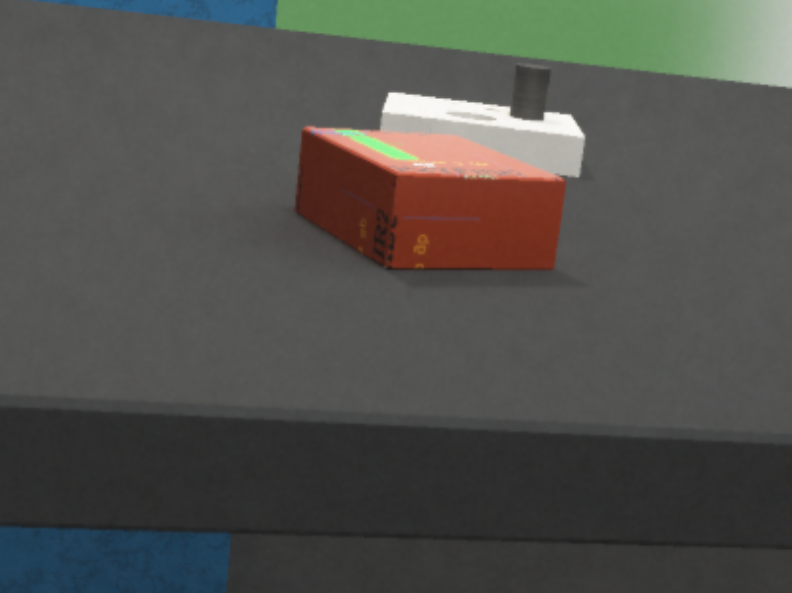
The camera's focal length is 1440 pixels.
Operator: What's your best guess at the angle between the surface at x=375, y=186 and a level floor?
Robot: 90°
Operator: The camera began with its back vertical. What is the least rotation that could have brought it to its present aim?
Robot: 15°
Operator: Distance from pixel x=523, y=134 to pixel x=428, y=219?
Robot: 23.0 centimeters
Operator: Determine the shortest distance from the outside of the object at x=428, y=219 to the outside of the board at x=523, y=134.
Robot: 13.2 centimeters
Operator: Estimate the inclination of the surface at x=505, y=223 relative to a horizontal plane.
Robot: 90°
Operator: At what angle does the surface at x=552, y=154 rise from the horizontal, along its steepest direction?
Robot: 90°
